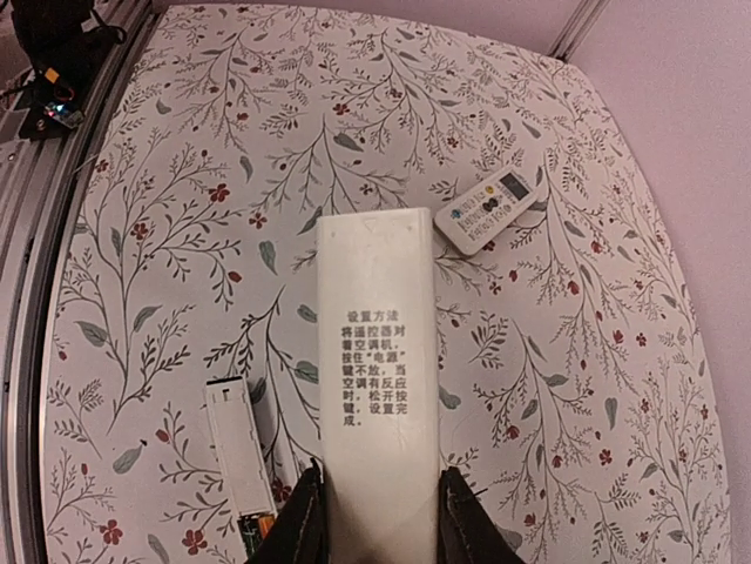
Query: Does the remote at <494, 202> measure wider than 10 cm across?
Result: Nope.
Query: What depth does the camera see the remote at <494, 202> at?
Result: About 36.2 cm.
